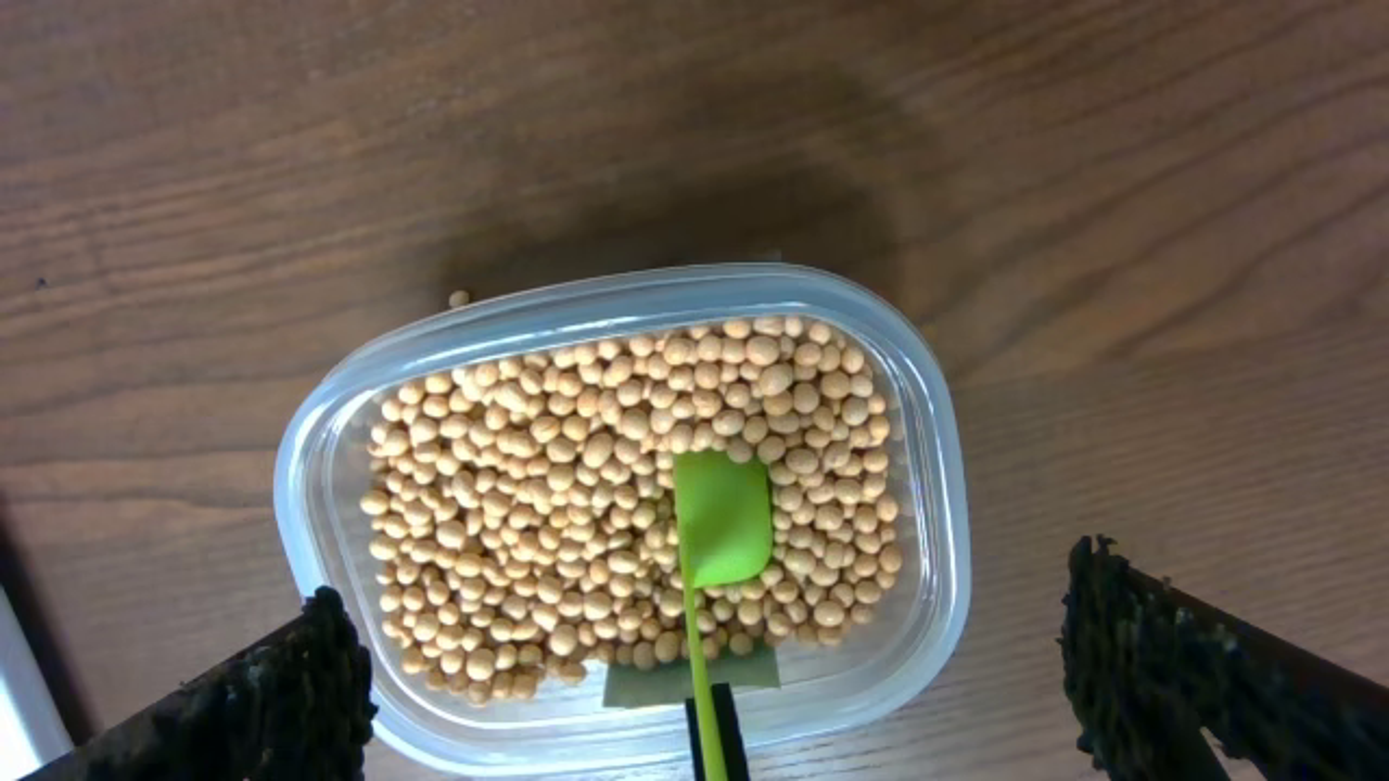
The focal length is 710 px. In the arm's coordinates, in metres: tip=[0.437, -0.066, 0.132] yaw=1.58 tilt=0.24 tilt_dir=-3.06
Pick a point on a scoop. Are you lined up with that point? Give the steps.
Scoop: pixel (721, 487)
Where the gripper would land: (695, 467)
Offset right in the picture ≈ 0.007 m
Offset up in the picture ≈ -0.005 m
Picture right, in the arm's axes = (cos(yaw), sin(yaw)) = (cos(1.58), sin(1.58)) = (-0.009, 1.000)
Picture up, in the arm's axes = (-sin(yaw), cos(yaw)) = (-1.000, -0.009)
Move = offset right × picture right + offset up × picture up = 0.007 × (-0.009, 1.000) + (-0.005) × (-1.000, -0.009) = (0.005, 0.007) m
Target = tip + move = (0.437, -0.066) + (0.005, 0.007) = (0.442, -0.059) m
Distance to move = √(0.005² + 0.007²) = 0.009 m
Lined up (within 0.02 m)? 0.009 < 0.02, so yes
